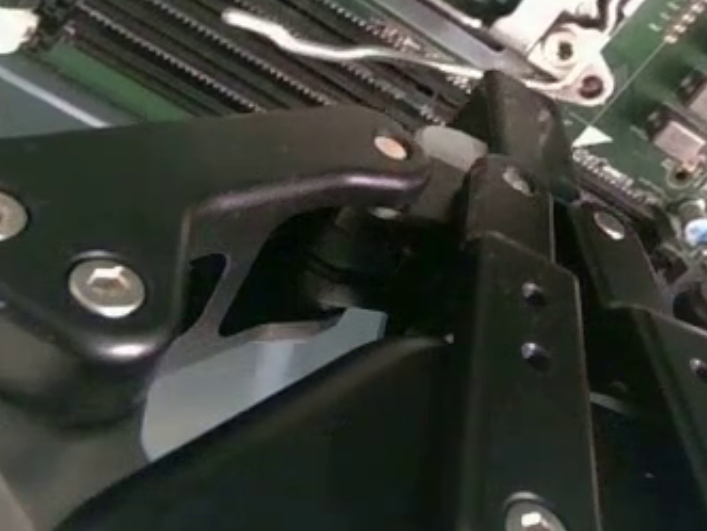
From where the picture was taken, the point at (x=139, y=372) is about 7.2 centimetres away.
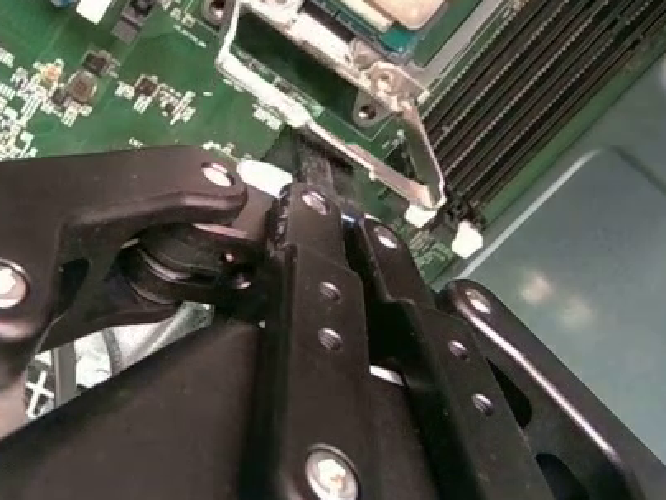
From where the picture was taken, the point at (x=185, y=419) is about 6.9 centimetres away.
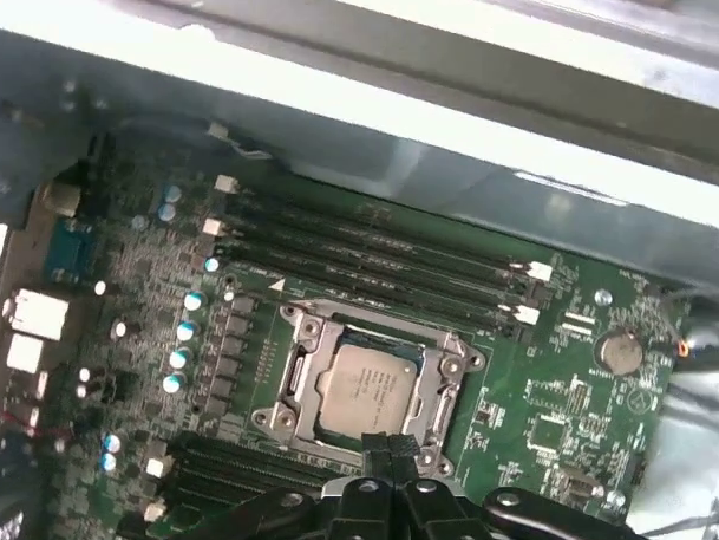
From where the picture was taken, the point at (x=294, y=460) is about 23.3 centimetres away.
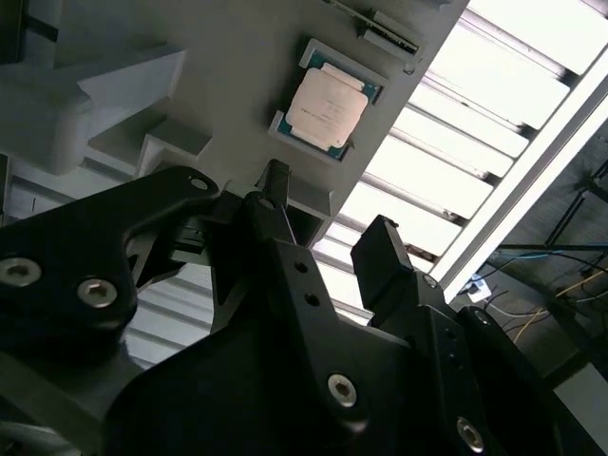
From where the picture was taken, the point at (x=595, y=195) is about 113.9 centimetres away.
